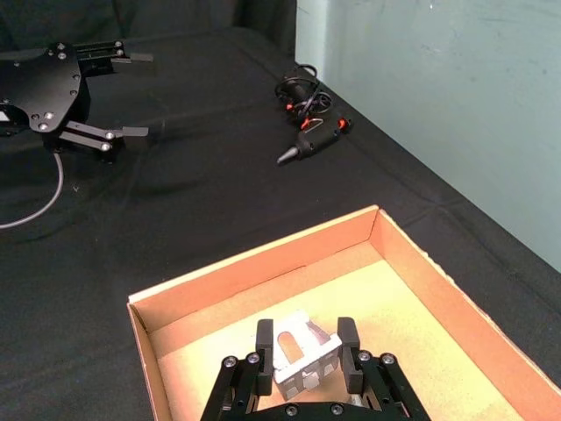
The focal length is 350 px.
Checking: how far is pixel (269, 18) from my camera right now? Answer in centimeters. The depth is 79.6 centimeters.
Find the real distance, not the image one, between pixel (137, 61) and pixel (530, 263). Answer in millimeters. Around 378 millimeters.
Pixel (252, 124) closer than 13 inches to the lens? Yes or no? no
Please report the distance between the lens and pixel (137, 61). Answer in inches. Its depth is about 11.1 inches.
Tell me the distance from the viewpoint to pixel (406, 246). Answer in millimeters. Close to 267 millimeters.
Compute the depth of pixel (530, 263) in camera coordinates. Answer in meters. 0.300 meters.
